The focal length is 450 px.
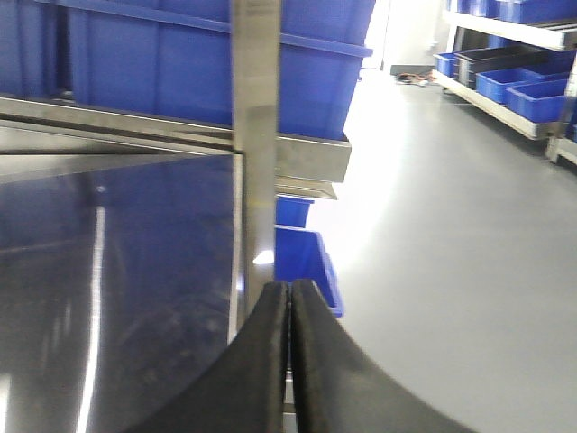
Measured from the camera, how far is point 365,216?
216.7 centimetres

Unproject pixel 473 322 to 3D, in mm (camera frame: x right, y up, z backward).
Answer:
(614, -401, -1496)

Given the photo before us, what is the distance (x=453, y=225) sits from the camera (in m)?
2.096

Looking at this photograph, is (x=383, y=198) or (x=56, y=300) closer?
(x=56, y=300)

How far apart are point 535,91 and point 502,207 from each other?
127.8 cm

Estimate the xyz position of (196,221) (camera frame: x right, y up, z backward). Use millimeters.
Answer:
(-100, -21, -483)

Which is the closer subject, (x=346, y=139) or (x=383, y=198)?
(x=346, y=139)

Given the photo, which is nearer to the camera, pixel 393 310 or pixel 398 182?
pixel 393 310

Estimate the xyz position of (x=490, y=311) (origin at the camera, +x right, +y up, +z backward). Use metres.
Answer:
(0.695, -0.378, -1.549)

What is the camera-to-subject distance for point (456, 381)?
1277 millimetres

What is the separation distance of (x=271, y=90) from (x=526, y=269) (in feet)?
5.131

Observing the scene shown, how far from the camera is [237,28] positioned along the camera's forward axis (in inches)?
23.24

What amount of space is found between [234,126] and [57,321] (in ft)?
1.279

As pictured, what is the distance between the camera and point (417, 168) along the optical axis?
2.736 metres

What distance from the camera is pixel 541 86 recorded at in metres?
3.071

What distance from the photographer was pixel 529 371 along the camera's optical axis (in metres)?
1.315

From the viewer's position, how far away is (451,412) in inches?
46.36

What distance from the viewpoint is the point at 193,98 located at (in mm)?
724

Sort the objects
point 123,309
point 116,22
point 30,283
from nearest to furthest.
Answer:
point 123,309 < point 30,283 < point 116,22

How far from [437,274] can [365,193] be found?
75.7cm

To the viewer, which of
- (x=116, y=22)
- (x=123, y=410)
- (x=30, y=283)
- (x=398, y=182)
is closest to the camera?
(x=123, y=410)

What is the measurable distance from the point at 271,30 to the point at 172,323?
16.17 inches

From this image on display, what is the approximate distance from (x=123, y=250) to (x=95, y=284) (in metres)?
0.055
